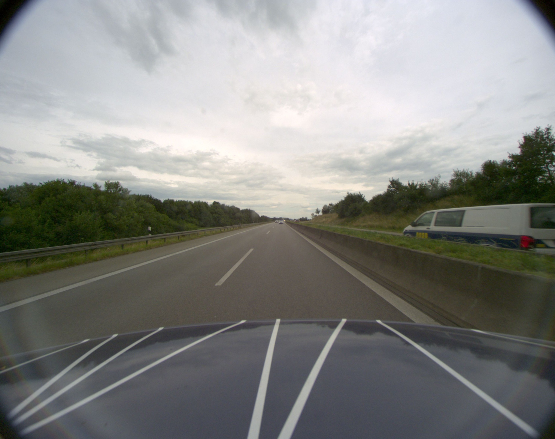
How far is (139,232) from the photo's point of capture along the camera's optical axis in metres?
37.2

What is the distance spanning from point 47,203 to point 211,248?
108 feet

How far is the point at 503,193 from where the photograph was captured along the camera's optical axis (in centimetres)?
2000

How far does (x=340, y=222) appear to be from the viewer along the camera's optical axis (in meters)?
63.3

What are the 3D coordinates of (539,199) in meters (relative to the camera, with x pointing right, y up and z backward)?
(22.43, 1.87, -16.75)

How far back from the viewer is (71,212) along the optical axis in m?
27.7

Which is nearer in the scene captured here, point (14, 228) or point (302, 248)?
point (302, 248)

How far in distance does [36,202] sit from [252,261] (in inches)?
1631

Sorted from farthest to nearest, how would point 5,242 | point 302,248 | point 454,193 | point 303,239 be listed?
point 454,193
point 5,242
point 303,239
point 302,248

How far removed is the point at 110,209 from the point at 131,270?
35.6 metres

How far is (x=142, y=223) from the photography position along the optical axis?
39.8 meters

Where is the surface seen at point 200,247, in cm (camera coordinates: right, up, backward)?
(-511, -169, -1271)

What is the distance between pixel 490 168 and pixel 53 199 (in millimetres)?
56393

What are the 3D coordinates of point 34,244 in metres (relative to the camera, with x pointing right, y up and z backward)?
(-22.70, -2.15, -18.12)

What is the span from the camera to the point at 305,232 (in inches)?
795

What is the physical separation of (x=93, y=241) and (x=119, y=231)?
1016 centimetres

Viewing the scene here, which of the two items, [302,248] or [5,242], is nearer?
[302,248]

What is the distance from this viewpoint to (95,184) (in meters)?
32.8

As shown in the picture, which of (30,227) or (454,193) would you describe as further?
(454,193)

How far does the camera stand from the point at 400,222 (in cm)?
3347

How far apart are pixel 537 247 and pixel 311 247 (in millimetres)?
7888

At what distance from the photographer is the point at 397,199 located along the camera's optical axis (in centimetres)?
3937

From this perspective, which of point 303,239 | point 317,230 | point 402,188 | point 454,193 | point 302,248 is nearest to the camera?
point 302,248
